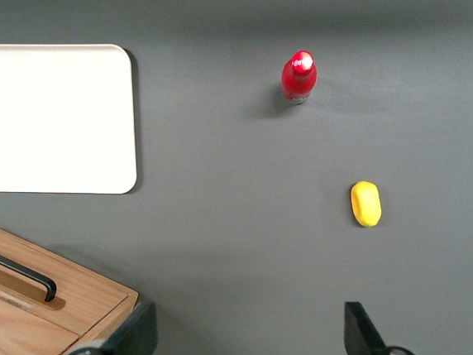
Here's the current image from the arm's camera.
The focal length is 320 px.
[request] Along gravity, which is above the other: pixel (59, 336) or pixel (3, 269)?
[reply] pixel (59, 336)
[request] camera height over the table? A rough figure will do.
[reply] 0.59 m
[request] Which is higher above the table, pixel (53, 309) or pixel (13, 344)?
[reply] pixel (13, 344)
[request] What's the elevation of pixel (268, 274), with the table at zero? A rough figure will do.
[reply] 0.00 m
